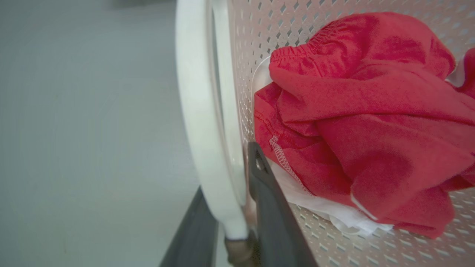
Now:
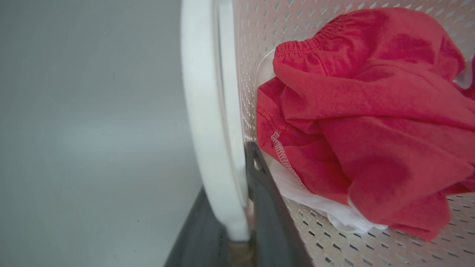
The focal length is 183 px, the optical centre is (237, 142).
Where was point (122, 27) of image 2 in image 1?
[85, 184]
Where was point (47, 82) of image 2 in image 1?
out of view
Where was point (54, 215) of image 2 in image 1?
out of view
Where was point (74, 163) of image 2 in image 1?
out of view
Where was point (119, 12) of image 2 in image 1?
[82, 157]
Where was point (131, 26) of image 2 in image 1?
[99, 181]
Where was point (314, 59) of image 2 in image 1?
moved
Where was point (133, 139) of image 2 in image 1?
out of view
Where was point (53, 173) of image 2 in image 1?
out of view
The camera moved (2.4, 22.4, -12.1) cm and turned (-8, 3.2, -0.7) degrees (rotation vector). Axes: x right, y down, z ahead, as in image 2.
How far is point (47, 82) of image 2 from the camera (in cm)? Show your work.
Match in image 1: out of view, so can't triangulate
Depth by eye ≈ 30.4 cm
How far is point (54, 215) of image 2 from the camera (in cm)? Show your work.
Match in image 1: out of view, so can't triangulate
Depth by eye ≈ 28.0 cm
